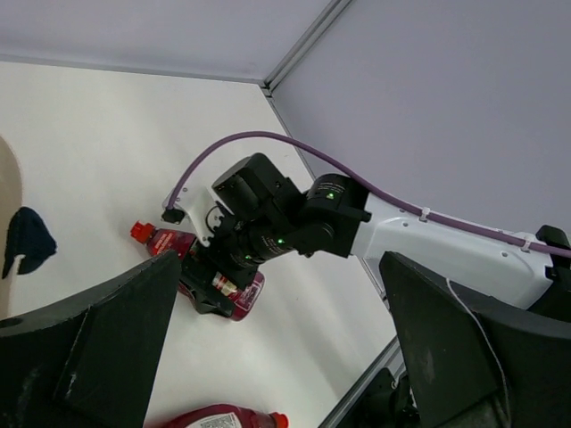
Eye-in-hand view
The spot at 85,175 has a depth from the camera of 50cm.
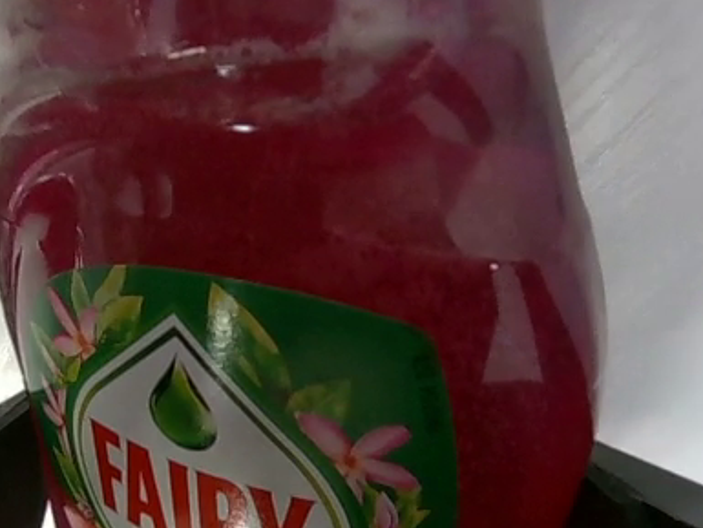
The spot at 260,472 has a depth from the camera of 8cm.
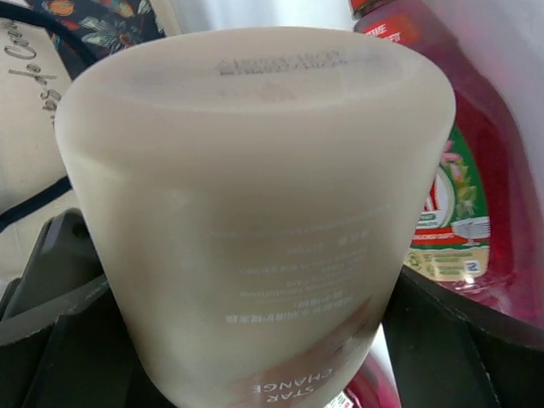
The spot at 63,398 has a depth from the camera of 8cm.
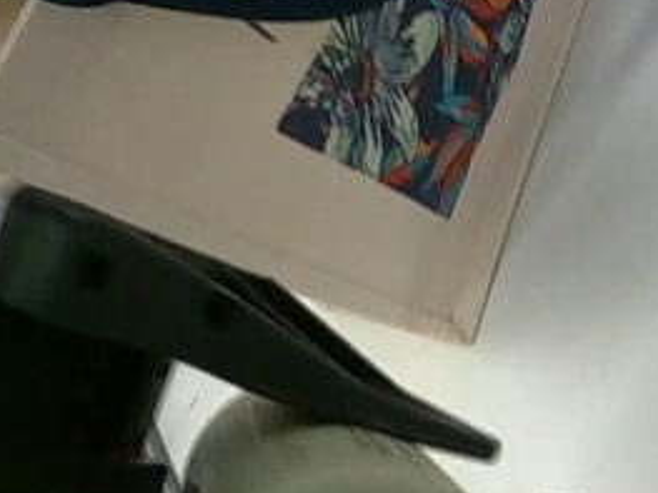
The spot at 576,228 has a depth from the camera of 45cm.
